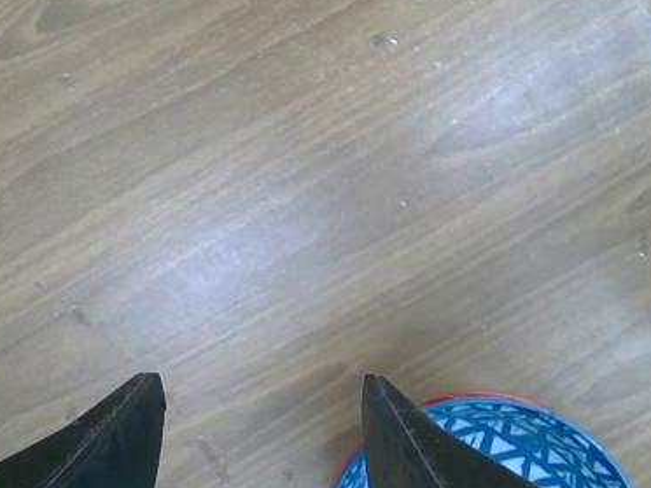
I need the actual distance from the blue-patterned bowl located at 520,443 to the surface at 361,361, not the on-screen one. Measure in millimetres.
about 94 mm
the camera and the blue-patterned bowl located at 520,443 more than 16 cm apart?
yes
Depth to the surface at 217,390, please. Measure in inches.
about 12.6 in
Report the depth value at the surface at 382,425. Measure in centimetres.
about 11.6 cm
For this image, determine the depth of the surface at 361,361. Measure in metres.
about 0.321 m
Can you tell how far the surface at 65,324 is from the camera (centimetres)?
about 32.1 cm
